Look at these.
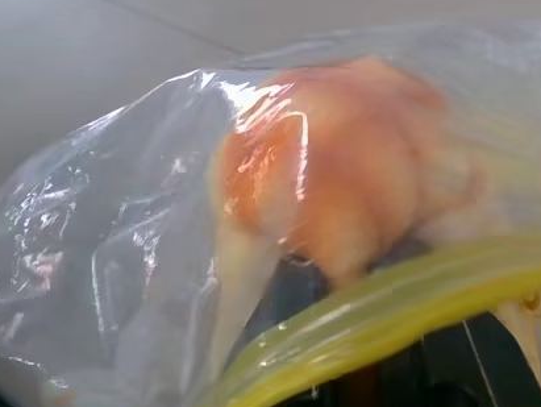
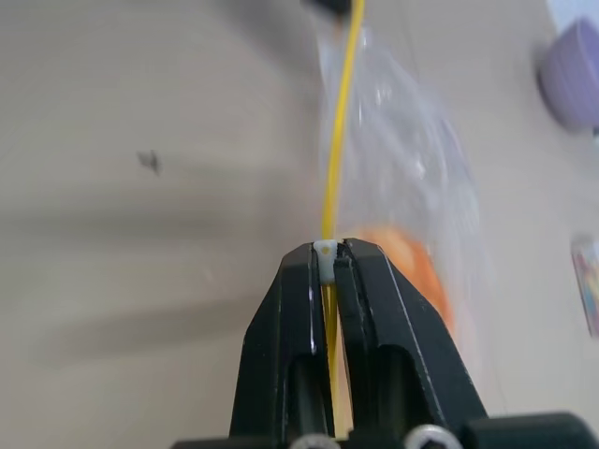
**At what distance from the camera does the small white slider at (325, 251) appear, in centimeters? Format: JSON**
{"answer_cm": 9.0}

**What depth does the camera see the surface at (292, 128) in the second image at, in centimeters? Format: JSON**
{"answer_cm": 18.9}

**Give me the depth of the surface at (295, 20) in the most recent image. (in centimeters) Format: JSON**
{"answer_cm": 20.6}

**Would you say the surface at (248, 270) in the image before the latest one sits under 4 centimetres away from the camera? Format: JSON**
{"answer": false}

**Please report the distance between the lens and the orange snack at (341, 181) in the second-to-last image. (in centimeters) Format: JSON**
{"answer_cm": 7.9}

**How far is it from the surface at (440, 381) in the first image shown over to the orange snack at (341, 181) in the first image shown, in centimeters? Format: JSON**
{"answer_cm": 3.2}

